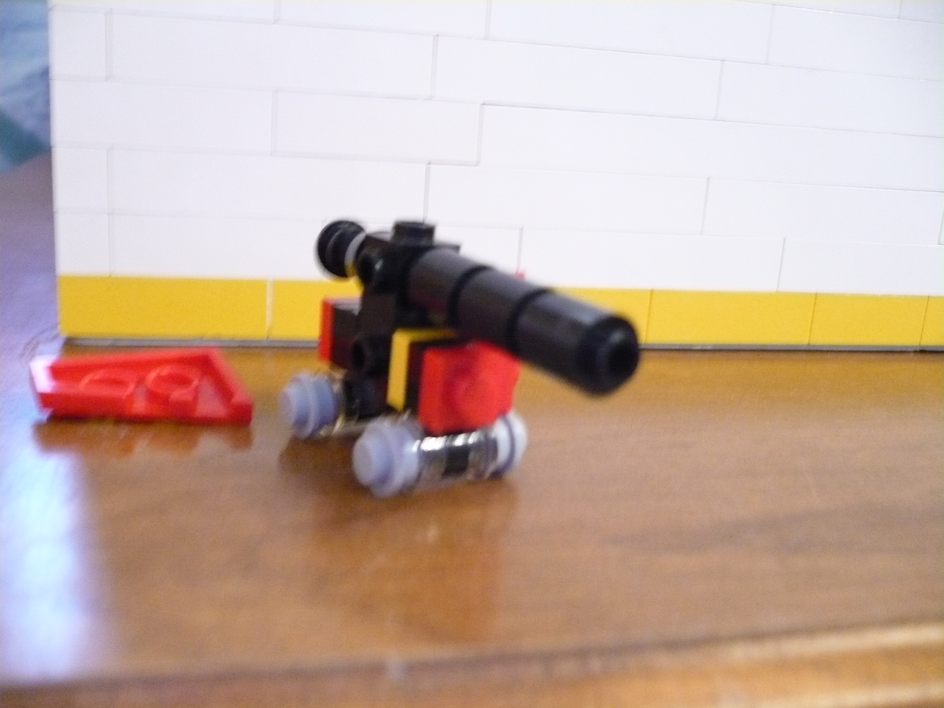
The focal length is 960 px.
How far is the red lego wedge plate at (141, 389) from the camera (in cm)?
12.0
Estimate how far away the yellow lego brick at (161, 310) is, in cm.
15.1
